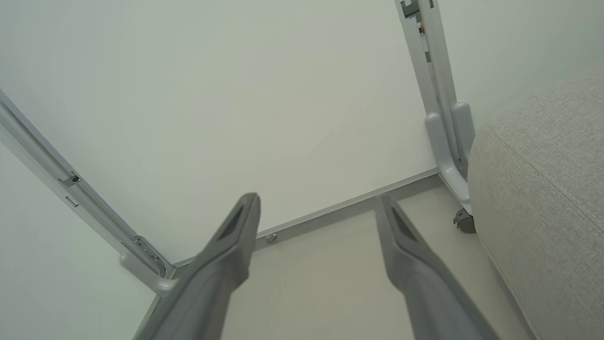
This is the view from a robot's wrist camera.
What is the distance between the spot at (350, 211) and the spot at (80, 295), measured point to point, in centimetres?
71.3 cm
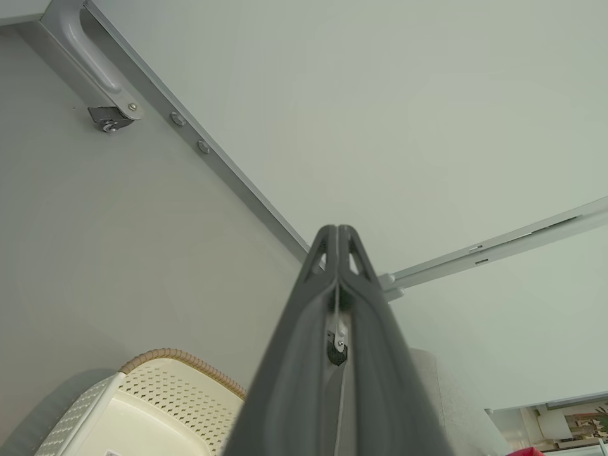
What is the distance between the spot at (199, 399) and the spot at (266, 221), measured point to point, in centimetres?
49.5 cm
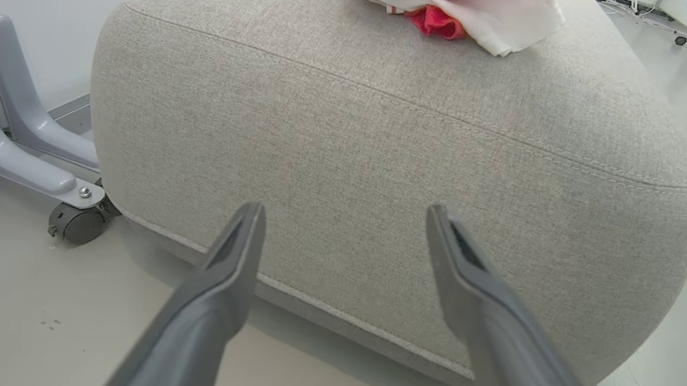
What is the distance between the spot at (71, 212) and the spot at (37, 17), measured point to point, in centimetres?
27.1 cm
